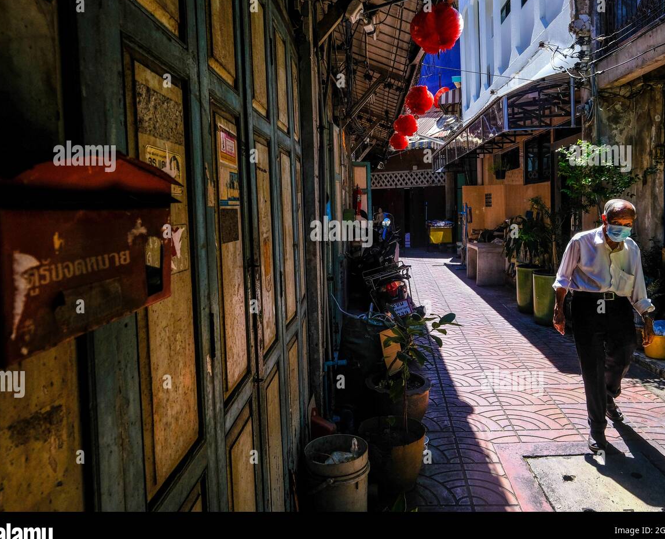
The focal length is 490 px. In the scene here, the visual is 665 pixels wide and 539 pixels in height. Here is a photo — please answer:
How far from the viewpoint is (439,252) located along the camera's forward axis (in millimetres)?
25324

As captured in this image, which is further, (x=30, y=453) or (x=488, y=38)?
(x=488, y=38)

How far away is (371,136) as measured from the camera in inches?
739

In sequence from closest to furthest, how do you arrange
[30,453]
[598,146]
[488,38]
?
[30,453] → [598,146] → [488,38]

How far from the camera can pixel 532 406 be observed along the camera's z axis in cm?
580

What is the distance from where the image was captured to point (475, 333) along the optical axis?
920cm

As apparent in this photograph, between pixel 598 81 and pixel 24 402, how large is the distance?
32.6ft

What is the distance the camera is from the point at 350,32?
691 centimetres

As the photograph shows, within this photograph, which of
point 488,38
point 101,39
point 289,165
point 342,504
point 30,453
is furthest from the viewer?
point 488,38

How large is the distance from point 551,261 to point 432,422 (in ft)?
22.5

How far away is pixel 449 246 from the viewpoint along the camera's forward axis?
988 inches

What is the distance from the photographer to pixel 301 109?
510 cm

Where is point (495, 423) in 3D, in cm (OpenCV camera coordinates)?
(182, 171, 545)

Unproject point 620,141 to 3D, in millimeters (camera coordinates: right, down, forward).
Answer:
(5147, -2290, 8600)

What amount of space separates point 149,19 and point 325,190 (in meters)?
4.91

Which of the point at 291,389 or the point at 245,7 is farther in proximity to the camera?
the point at 291,389

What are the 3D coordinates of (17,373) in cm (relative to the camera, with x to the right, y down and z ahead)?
(-56, 18, 88)

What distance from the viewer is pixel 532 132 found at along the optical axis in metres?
12.6

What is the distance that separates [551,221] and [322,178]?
244 inches

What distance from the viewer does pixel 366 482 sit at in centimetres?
365

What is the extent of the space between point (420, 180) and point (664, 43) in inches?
834

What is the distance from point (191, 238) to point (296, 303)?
267cm

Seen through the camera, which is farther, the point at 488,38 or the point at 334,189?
the point at 488,38
